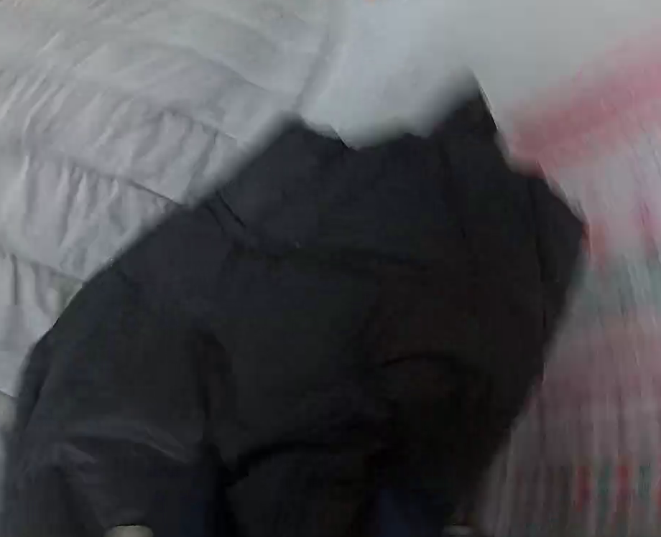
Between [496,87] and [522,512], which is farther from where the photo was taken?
[496,87]

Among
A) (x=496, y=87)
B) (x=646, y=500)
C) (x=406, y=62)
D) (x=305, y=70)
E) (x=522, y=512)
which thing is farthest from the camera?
(x=305, y=70)

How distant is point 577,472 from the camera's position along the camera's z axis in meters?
0.14

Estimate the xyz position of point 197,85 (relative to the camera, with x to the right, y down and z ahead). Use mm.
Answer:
(-183, -269, 578)

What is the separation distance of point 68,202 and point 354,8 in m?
0.72

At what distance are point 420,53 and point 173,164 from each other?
320mm

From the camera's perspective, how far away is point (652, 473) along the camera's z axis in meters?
0.11

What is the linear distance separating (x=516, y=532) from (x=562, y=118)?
230 mm

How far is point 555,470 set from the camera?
0.14 metres

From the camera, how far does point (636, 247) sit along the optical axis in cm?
16.4

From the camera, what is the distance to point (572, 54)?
0.835 ft

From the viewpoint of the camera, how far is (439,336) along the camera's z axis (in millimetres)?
139

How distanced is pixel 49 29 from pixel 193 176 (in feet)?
1.24

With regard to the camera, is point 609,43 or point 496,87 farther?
point 496,87

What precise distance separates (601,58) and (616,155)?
0.10m

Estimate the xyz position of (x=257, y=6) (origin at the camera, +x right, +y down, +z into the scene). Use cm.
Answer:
(-12.5, -50.8, 73.0)

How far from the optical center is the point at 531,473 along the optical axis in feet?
0.49

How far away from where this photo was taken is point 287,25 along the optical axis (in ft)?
2.43

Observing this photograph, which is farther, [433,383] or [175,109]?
[175,109]

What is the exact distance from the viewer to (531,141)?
25.0 centimetres

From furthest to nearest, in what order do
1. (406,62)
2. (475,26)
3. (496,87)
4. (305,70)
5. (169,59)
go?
(305,70) > (169,59) > (406,62) > (475,26) > (496,87)

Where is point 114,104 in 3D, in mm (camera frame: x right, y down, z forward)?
(-274, -225, 501)

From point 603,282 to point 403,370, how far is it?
0.11 meters
